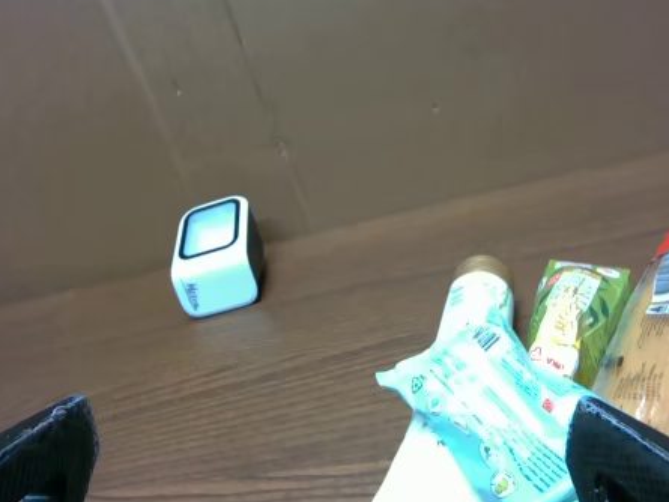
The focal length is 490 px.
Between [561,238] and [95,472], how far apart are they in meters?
0.447

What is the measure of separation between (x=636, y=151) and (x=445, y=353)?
437mm

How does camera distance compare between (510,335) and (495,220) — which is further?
(495,220)

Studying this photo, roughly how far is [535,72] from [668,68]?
0.442ft

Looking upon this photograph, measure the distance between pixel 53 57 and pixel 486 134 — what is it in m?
0.538

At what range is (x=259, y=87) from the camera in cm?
58.0

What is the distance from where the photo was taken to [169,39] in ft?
1.856

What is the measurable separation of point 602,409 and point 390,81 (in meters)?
0.521

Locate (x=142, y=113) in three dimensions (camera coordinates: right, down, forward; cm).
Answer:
(-24.5, -17.5, 61.4)

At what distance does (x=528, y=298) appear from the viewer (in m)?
0.397

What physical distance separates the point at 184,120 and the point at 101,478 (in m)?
0.417

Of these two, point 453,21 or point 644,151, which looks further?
point 644,151

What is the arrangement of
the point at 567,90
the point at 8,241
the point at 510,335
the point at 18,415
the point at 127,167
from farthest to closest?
the point at 8,241 → the point at 127,167 → the point at 567,90 → the point at 18,415 → the point at 510,335

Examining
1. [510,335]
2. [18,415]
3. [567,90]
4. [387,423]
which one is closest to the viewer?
[510,335]

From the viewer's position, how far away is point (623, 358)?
26.8 cm

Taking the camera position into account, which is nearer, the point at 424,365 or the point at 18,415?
the point at 424,365

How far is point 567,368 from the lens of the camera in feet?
0.873

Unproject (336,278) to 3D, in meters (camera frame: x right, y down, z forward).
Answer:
(0.002, 0.030, 0.527)

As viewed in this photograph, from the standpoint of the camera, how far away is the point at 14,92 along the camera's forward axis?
623mm

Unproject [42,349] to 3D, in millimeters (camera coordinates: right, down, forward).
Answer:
(-361, 122, 597)

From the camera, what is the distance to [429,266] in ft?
1.607

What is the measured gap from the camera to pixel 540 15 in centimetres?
50.5

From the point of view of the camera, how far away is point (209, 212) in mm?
578
